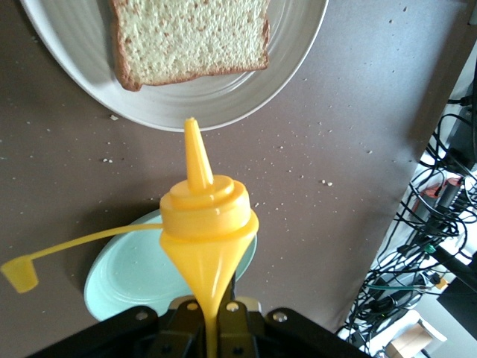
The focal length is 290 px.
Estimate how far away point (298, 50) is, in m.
0.239
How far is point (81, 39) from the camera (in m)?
0.169
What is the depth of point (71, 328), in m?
0.337
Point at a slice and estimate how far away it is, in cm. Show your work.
Location: (190, 38)
Edge pixels: (115, 45), (267, 45)
Span in pixels = 267 - 115 = 152 px
Physical span ≈ 10.9 cm
Distance = focal length · physical span / span in pixels = 290 · 10.9 / 152 = 20.8 cm
